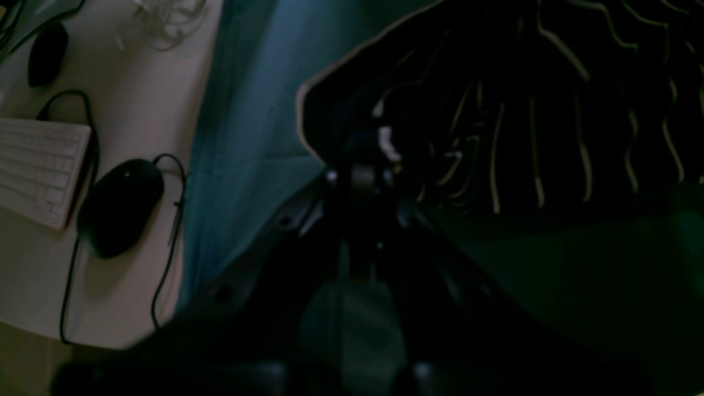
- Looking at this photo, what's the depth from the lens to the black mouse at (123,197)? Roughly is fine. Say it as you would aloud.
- Twelve inches
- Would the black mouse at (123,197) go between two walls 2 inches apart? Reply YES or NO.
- NO
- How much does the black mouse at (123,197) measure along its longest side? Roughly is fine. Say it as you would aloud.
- Four inches
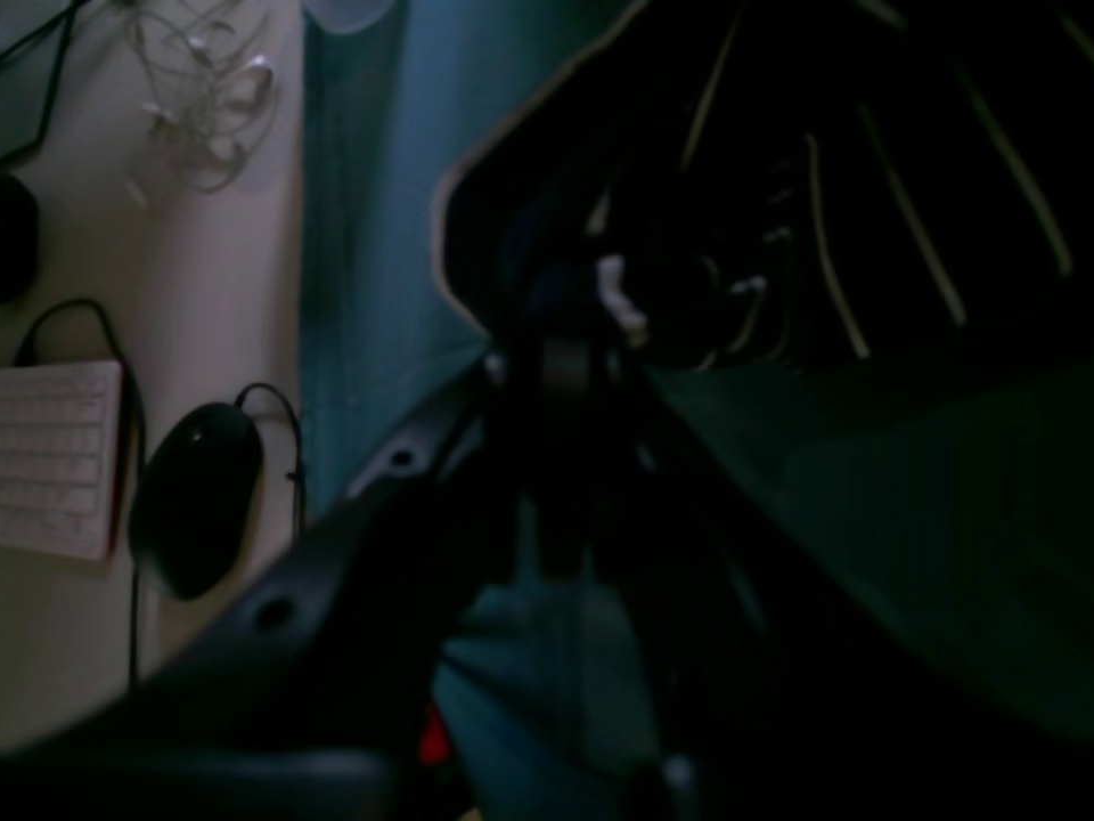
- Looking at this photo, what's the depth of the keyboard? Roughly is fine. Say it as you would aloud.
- Seventeen inches
